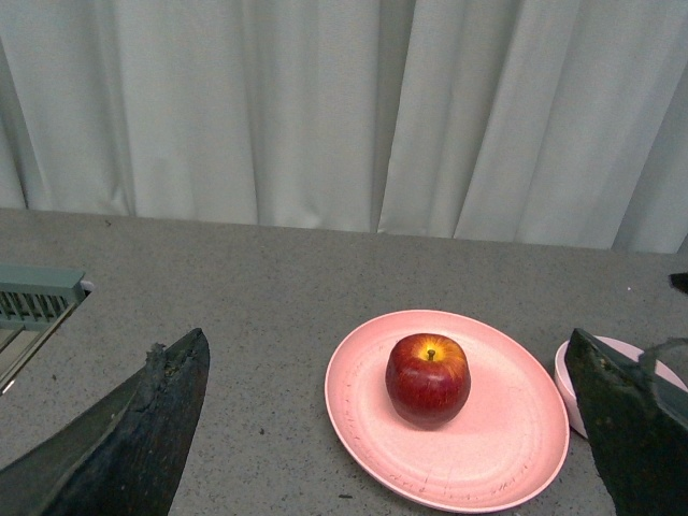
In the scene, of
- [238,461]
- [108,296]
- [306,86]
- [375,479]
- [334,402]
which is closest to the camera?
[375,479]

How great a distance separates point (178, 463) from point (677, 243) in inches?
33.96

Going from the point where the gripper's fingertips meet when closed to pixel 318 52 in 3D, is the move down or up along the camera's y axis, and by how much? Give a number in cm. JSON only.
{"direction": "up", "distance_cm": 30.1}

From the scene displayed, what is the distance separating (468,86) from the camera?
0.584m

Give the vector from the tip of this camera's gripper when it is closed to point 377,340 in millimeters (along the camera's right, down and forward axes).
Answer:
(28, 66, 375)

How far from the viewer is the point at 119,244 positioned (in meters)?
0.653

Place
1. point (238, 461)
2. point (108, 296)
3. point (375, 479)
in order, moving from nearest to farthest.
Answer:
point (375, 479) < point (238, 461) < point (108, 296)

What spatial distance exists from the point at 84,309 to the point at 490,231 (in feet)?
1.969

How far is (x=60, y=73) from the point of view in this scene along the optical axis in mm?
599

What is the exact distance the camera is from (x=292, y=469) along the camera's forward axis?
363mm

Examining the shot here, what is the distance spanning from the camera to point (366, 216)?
2.298 feet

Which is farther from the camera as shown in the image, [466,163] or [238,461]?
[466,163]

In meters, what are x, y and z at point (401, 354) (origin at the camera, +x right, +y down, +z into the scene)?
(0.052, 0.081, 0.385)

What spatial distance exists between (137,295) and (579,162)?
652 mm

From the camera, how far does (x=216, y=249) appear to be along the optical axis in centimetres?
65.2

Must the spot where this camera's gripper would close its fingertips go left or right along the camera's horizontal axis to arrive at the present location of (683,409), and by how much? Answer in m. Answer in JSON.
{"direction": "right", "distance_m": 0.046}

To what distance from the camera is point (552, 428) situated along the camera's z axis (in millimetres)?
392

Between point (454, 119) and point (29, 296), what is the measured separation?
630 millimetres

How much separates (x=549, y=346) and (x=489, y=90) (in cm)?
34.8

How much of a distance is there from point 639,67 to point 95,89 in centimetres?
75.5

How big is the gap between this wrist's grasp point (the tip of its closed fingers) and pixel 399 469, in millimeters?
306

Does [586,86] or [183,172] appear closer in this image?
[586,86]

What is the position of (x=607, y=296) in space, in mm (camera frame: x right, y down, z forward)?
(378, 45, 609)

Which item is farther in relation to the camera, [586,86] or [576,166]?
[576,166]

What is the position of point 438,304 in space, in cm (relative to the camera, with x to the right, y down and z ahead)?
(12.5, 5.3, 56.7)

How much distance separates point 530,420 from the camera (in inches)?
16.08

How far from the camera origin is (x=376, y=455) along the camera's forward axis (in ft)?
1.218
